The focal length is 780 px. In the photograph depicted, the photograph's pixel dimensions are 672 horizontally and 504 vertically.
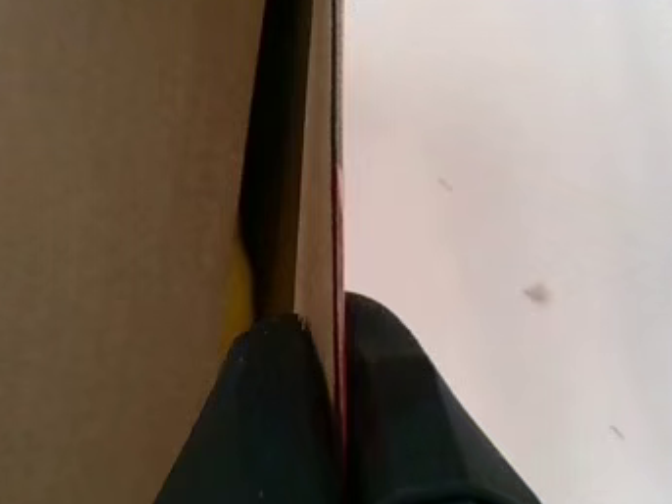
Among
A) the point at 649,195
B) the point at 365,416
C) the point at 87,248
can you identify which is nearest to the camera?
the point at 365,416

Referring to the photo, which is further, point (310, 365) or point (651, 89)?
point (651, 89)

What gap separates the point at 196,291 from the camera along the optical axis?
103mm

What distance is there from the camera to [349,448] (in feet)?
0.224

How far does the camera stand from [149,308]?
10.2 centimetres

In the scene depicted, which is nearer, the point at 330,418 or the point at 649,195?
the point at 330,418

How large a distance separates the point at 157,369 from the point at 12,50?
1.91 inches

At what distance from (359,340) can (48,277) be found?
0.153ft

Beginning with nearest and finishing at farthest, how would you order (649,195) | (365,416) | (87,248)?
(365,416)
(87,248)
(649,195)

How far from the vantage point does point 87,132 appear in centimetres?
10.3

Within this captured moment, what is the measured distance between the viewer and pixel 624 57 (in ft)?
0.714

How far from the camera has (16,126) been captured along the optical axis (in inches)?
4.02

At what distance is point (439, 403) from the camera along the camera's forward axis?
6.9 centimetres

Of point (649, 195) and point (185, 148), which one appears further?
point (649, 195)

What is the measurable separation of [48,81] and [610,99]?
0.532 ft

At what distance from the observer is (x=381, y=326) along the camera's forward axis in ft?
0.269

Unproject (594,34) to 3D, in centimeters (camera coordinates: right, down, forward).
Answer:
(7.0, -6.0, 21.8)

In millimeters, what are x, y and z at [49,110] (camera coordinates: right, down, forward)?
(-40, -20, 103)

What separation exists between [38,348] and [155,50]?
4.4cm

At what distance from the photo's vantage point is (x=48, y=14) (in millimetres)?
104

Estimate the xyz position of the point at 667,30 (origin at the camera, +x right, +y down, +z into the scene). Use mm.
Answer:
(90, -61, 218)

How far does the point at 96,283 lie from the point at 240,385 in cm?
4.1
